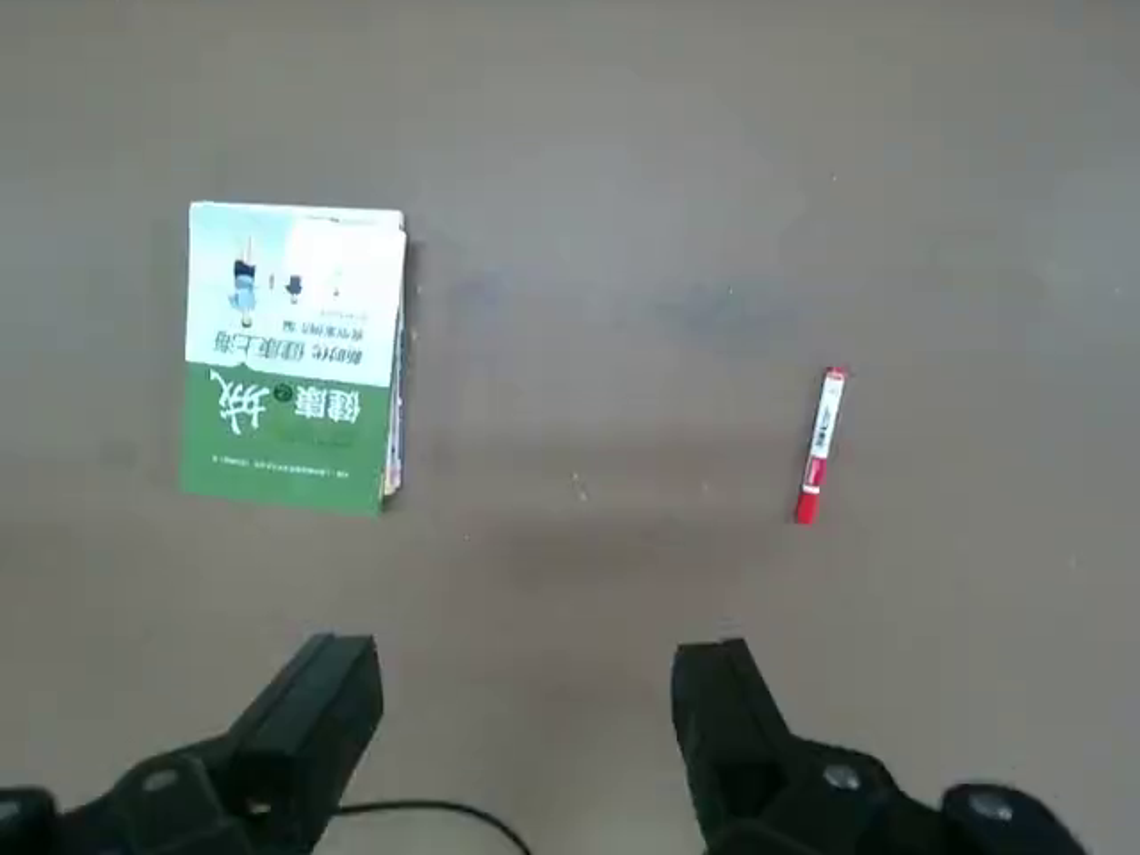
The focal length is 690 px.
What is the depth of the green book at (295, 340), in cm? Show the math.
Actual span ≈ 24.8 cm
Endpoints: (290, 504), (300, 206)
Span in pixels = √((300 − 290)² + (504 − 206)²) = 298 px
Depth = focal length × actual span ÷ span in pixels = 690 × 24.8 ÷ 298 = 57.4 cm
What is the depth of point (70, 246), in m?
0.597
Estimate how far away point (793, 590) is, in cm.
63.8
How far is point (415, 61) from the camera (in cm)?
57.2
